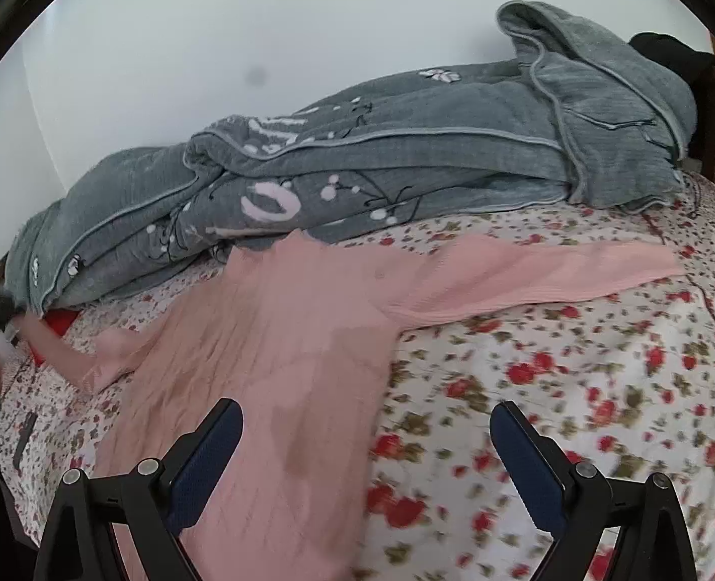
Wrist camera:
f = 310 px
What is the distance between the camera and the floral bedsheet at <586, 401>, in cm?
roughly 16.0 centimeters
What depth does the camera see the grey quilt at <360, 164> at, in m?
roughly 0.412 meters
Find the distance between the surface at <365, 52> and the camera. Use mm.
roughly 557 millimeters
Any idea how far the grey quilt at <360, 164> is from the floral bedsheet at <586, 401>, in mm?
roughly 387 millimeters
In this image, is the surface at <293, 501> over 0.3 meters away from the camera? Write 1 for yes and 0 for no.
0
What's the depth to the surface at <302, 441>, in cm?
roughly 21.1 centimeters
